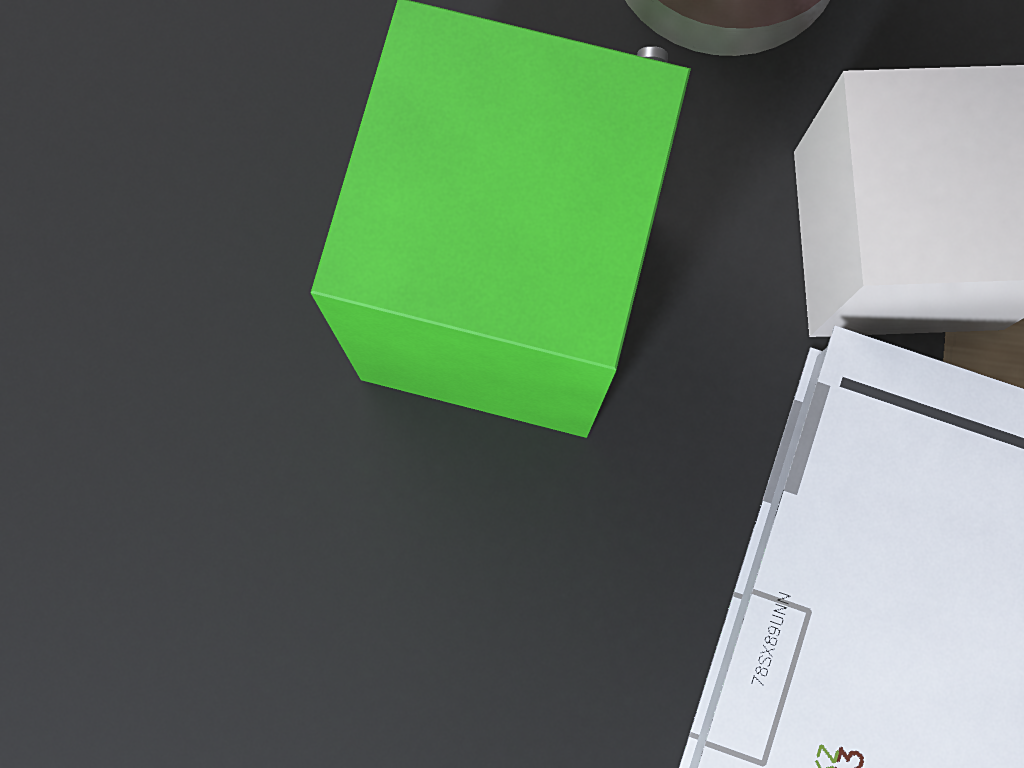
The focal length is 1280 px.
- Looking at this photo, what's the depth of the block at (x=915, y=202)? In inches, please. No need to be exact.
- 10 inches
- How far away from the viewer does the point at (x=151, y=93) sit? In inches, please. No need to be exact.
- 12 inches
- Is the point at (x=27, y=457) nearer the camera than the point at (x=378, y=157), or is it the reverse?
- the point at (x=378, y=157)
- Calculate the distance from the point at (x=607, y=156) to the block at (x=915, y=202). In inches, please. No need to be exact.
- 3 inches
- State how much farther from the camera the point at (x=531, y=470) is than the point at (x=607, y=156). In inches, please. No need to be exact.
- 3 inches
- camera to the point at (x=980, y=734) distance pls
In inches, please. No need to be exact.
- 10 inches
